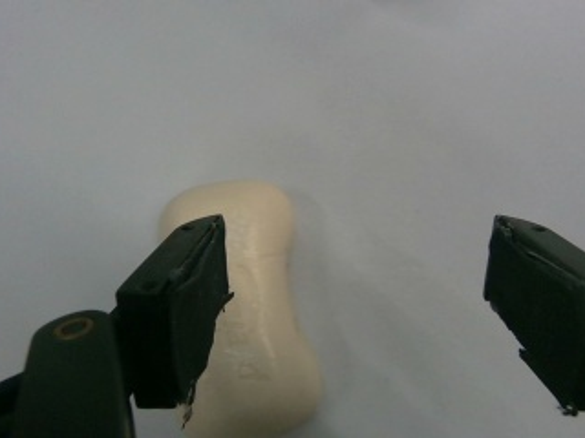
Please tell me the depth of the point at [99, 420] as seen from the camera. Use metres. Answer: 0.049 metres from the camera.
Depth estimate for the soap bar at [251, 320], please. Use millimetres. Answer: Roughly 132 millimetres.
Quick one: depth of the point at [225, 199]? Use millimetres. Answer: The depth is 147 millimetres.
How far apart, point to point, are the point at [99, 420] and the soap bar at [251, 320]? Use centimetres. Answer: It comes to 8.4 centimetres.
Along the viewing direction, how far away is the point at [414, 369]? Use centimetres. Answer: Around 16.0 centimetres.
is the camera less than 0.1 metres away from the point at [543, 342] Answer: yes
